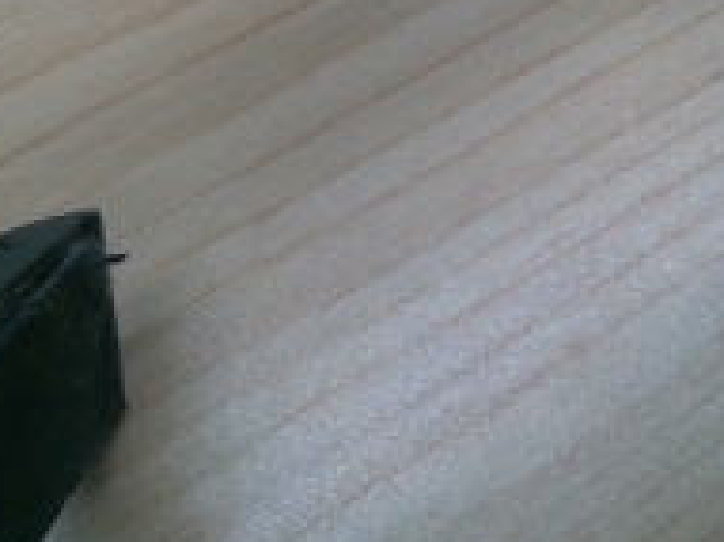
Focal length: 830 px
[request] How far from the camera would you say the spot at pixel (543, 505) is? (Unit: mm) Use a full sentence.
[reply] Measured from the camera, the spot at pixel (543, 505) is 93 mm away.
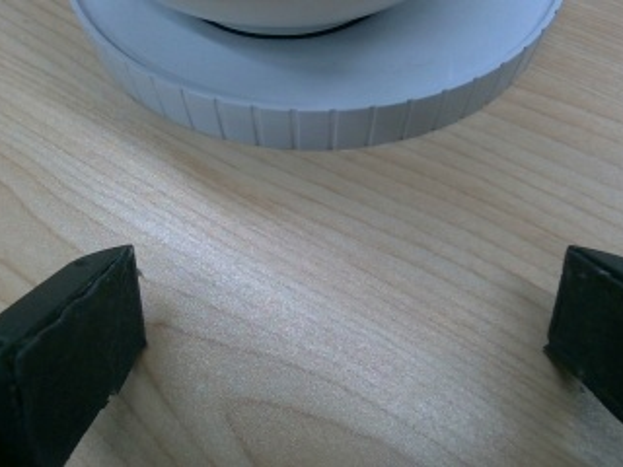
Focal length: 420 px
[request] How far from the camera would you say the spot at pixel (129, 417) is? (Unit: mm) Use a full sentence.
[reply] Measured from the camera, the spot at pixel (129, 417) is 88 mm away.
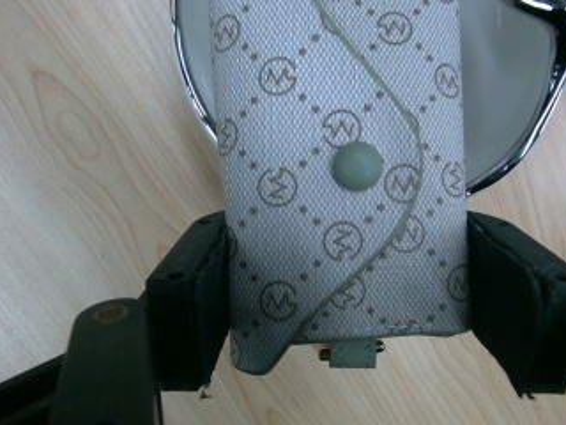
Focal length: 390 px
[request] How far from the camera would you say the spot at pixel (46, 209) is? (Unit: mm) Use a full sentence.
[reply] Measured from the camera, the spot at pixel (46, 209) is 194 mm away.
